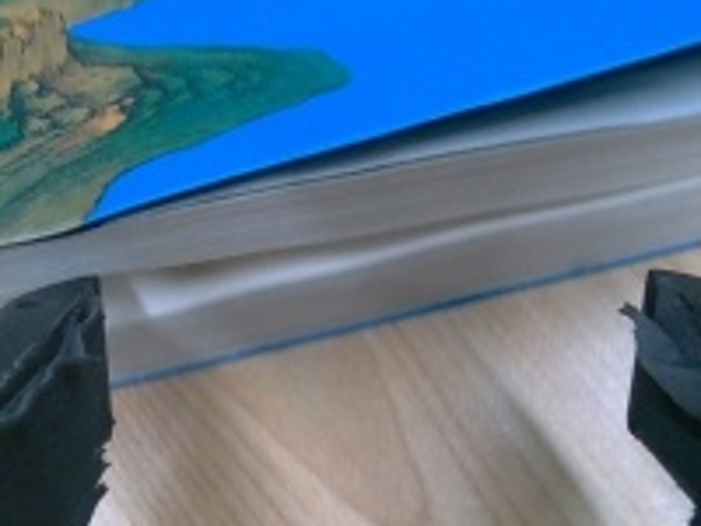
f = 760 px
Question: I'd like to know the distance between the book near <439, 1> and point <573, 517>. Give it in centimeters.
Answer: Best guess: 8.1 cm.

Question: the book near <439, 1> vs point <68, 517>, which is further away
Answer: I think the book near <439, 1>.

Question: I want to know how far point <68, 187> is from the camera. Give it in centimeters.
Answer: Somewhere near 10.1 cm.

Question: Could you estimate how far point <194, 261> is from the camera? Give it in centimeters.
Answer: Approximately 10.9 cm.

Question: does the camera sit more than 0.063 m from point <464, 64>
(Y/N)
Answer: Y

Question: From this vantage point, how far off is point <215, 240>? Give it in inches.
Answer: Its depth is about 4.2 in.

